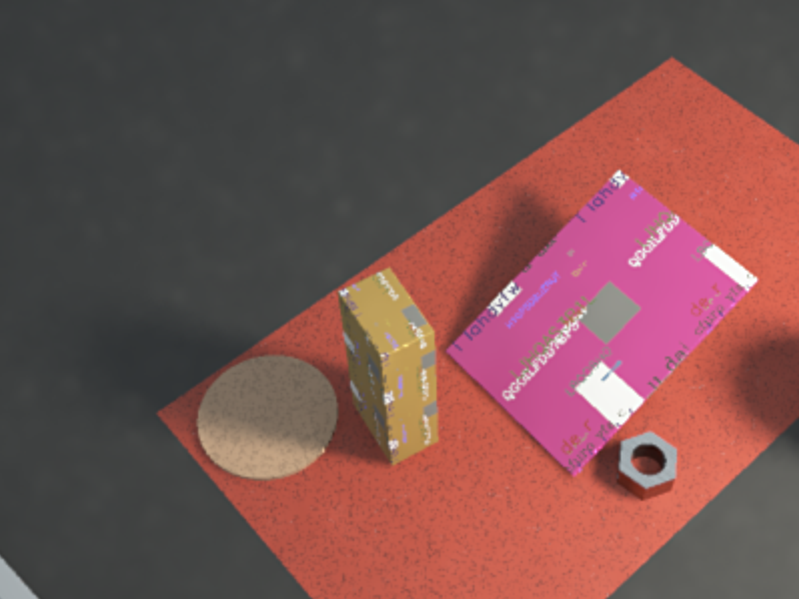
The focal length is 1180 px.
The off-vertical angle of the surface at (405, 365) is 0 degrees.
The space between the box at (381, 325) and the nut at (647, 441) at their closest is 129 mm.
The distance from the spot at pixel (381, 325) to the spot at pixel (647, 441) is 220 mm.
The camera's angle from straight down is 35 degrees.
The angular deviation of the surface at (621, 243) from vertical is 67 degrees.
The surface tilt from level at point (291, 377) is 0 degrees.
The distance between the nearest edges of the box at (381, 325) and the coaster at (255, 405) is 12 mm.
